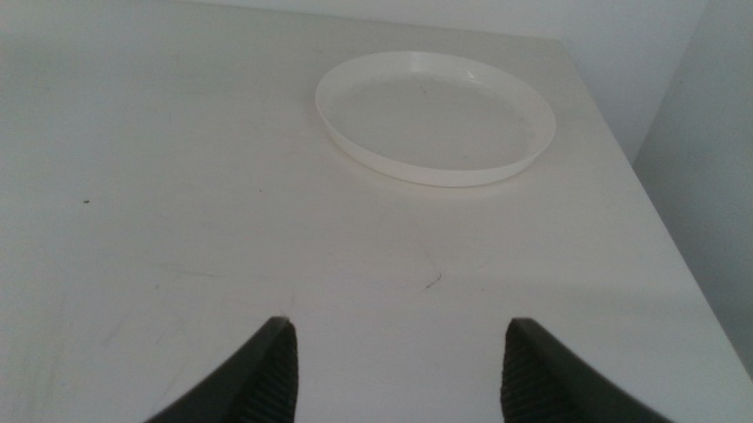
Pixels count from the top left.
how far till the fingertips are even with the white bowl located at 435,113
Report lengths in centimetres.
35 cm.
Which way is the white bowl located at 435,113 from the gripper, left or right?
Right.
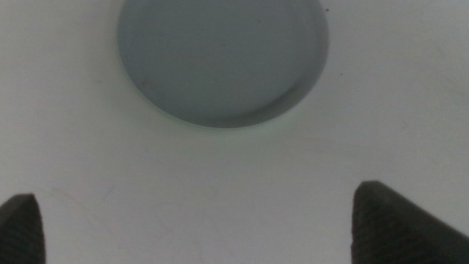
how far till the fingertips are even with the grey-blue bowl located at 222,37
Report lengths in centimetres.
37 cm.
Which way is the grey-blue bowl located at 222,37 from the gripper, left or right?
Right.
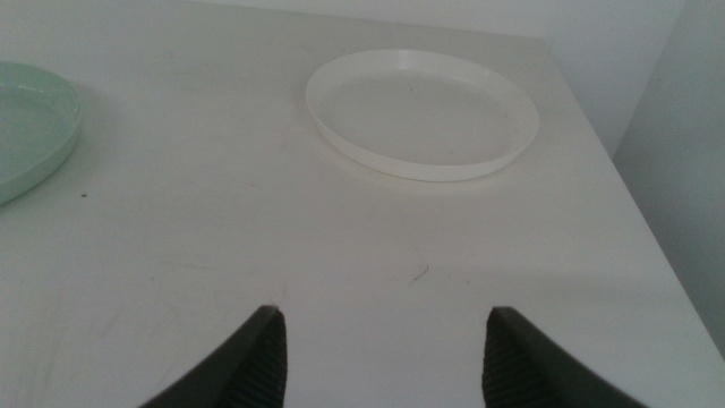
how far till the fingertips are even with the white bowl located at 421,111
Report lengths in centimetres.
34 cm.
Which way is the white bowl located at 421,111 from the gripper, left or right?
Right.
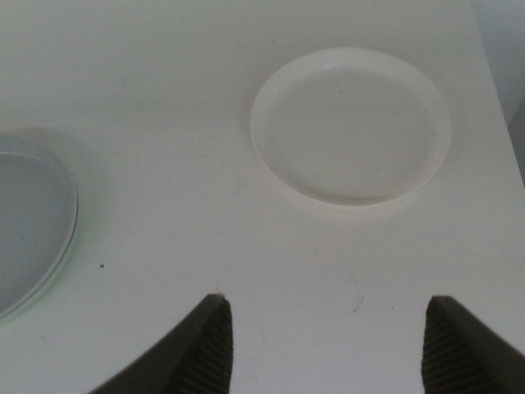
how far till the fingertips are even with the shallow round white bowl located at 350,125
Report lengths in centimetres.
37 cm.
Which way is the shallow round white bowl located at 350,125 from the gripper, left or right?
Right.
